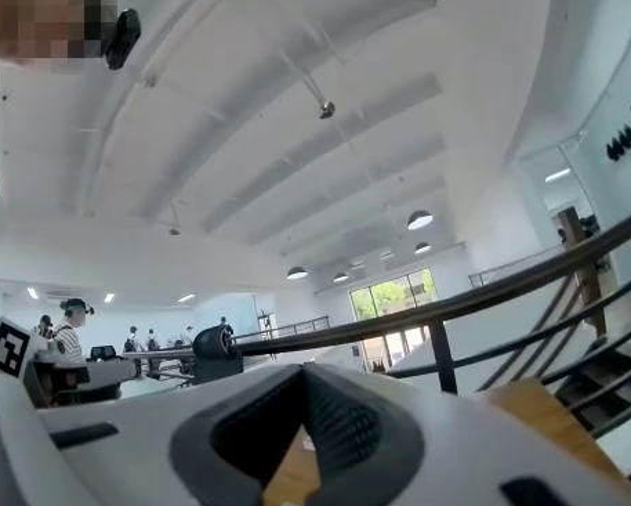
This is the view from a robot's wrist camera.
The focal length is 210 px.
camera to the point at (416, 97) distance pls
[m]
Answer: 2.66 m
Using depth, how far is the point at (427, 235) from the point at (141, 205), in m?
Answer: 6.79 m
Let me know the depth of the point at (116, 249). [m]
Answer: 3.14 m
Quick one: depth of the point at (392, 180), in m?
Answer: 4.39 m
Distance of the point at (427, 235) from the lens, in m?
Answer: 5.50 m
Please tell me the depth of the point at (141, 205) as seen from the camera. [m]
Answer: 3.09 m
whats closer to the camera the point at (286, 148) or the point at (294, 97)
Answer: the point at (294, 97)
